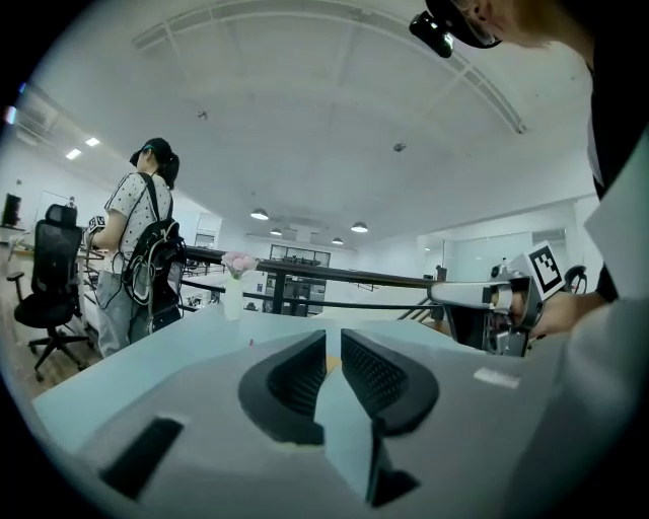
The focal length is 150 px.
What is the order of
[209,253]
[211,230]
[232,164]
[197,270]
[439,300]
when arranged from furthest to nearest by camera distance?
[211,230] → [197,270] → [232,164] → [209,253] → [439,300]

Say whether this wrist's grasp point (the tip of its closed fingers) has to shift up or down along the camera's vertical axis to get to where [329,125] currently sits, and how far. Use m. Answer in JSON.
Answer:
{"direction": "up", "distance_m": 2.481}

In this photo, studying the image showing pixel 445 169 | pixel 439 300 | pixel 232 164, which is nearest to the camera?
pixel 439 300

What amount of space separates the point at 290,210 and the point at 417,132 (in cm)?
510.7

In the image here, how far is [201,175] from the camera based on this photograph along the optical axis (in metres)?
2.73

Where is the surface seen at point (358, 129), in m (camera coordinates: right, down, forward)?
(0.520, -2.361, 2.303)

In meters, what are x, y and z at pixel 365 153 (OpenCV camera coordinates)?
(0.763, -2.246, 2.887)

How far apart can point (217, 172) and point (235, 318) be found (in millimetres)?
4374

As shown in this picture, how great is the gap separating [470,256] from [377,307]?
4.69 meters

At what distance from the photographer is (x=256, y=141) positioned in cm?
266.8

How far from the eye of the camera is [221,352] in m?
0.34

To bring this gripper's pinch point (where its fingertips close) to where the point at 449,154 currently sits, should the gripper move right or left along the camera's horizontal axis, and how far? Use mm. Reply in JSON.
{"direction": "right", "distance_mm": 2426}

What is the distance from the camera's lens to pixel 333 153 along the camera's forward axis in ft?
9.87

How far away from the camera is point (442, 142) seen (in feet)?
6.82

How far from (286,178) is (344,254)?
177.79 inches

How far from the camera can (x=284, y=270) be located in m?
0.90

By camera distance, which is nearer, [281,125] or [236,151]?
[281,125]

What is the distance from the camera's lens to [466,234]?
11.934 ft

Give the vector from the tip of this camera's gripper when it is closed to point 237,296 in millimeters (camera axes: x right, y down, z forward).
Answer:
(-381, 104, 447)

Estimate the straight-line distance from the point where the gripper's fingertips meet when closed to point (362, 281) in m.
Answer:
0.92

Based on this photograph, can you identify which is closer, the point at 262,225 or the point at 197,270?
the point at 197,270

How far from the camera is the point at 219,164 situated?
3.05 metres

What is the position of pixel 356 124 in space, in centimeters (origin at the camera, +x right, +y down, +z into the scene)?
(46.8, -237.8, 219.6)

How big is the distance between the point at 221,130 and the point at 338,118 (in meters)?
2.38

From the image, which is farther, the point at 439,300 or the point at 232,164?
the point at 232,164

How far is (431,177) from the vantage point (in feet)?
10.19

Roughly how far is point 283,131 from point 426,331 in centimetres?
367.7
